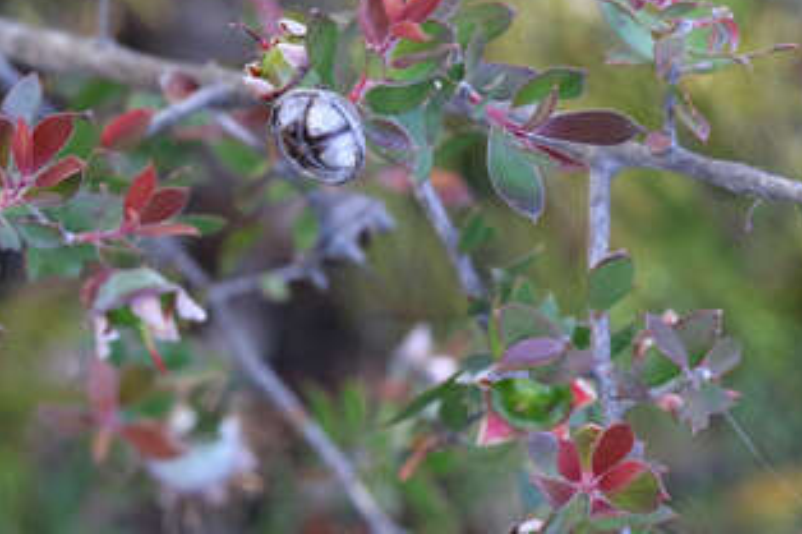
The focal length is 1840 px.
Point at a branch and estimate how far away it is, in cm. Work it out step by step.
Pixel: (591, 261)
Opposite edges: (596, 159), (609, 420)
Size in pixels = √((609 - 596)² + (420 - 159)²) = 261 px
Actual size ≈ 2.6 cm
Distance = focal length × actual size / size in pixels = 1840 × 2.6 / 261 = 18.3 cm
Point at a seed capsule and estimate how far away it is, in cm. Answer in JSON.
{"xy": [320, 134], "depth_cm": 16.3}
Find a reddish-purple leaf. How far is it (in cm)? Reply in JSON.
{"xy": [591, 129], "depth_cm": 17.3}
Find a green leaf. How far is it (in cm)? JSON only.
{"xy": [514, 175], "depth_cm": 17.3}
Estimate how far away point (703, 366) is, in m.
0.179
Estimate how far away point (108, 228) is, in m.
0.186
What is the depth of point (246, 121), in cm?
21.9
